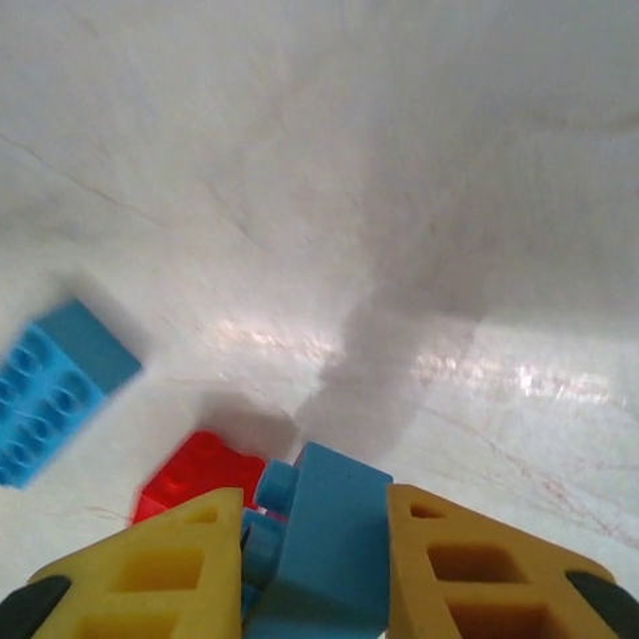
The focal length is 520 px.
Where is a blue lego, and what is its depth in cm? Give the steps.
Pixel: (64, 366)
Edges: (4, 358), (77, 430)
Size in the image = √((77 - 4)² + (430 - 358)²) = 103 px
Actual size ≈ 3.0 cm
Distance = focal length · actual size / size in the image = 520 · 3.0 / 103 = 15.1 cm
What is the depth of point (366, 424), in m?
0.148
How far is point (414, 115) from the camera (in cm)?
11.5
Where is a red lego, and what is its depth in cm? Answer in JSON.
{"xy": [203, 465], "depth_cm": 15.2}
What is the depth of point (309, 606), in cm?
7.4
